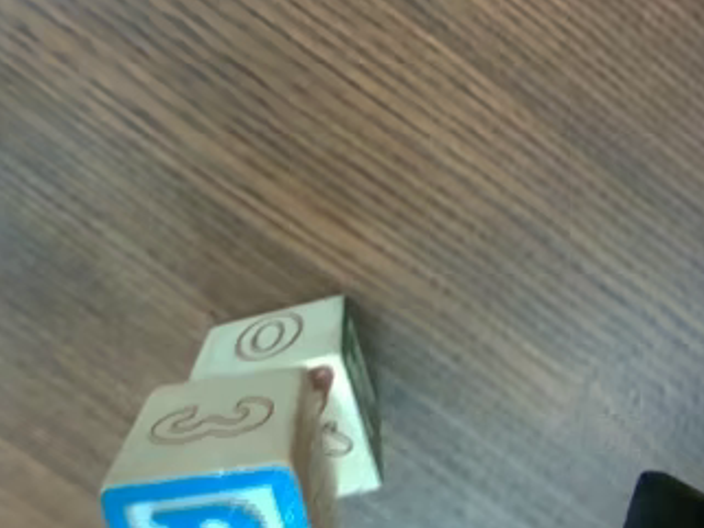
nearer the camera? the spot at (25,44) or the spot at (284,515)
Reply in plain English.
Between the spot at (25,44) and the spot at (284,515), the one more in the foreground is the spot at (284,515).
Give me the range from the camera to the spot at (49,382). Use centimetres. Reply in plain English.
The spot at (49,382) sits 16.3 centimetres from the camera.
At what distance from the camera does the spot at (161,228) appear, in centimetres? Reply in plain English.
The depth of the spot at (161,228) is 15.0 centimetres.
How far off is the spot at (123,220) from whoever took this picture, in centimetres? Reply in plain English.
In this image, the depth of the spot at (123,220) is roughly 15.0 centimetres.
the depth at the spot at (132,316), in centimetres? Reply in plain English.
The photo places the spot at (132,316) at a depth of 15.7 centimetres.
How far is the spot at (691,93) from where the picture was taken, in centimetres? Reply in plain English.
The camera sees the spot at (691,93) at a depth of 14.1 centimetres.
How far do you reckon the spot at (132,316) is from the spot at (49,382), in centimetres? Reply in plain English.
Measured in 3D, the distance from the spot at (132,316) to the spot at (49,382) is 2.8 centimetres.
